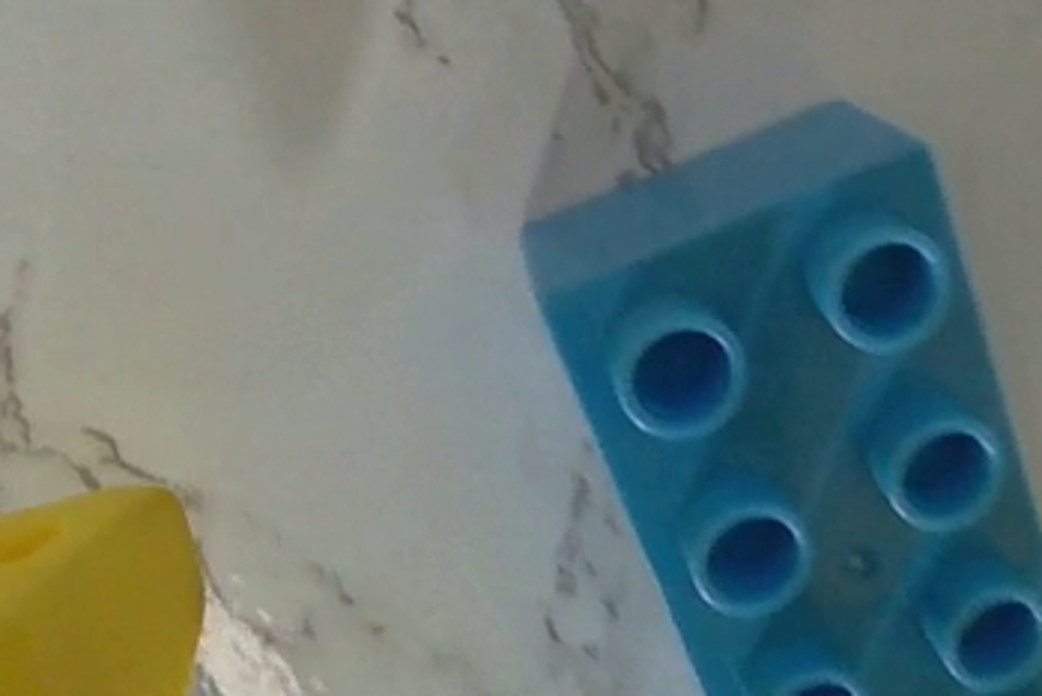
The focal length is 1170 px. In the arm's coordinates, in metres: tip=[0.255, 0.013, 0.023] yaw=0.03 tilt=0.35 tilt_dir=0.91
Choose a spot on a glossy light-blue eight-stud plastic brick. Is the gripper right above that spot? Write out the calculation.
Glossy light-blue eight-stud plastic brick: pixel (828, 512)
Going straight down, the gripper lands at: (670, 556)
Gap right in the image ≈ 0.011 m
Gap up in the image ≈ 0.006 m
Image right, in the arm's axes = (cos(yaw), sin(yaw)) = (cos(0.03), sin(0.03)) = (1.000, 0.030)
Image up, in the arm's axes = (-sin(yaw), cos(yaw)) = (-0.030, 1.000)
Move = gap right * image right + gap up * image up = 0.011 * (1.000, 0.030) + 0.006 * (-0.030, 1.000) = (0.011, 0.006) m
Target = tip + move = (0.255, 0.013) + (0.011, 0.006) = (0.266, 0.019) m
Length of the move = sqrt(0.011^2 + 0.006^2) = 0.013 m
Lined up (within 0.02 m)? 0.013 < 0.02, so yes
